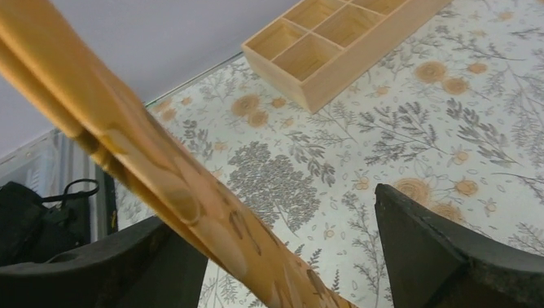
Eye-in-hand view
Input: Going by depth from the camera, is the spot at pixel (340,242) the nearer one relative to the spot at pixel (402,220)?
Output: No.
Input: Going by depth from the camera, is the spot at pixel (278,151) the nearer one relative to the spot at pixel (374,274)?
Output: No.
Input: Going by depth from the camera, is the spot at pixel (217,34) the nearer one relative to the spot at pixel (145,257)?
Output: No.
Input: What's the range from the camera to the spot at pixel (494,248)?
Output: Around 7.8 cm.
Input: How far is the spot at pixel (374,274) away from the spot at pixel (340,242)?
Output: Around 4.7 cm.
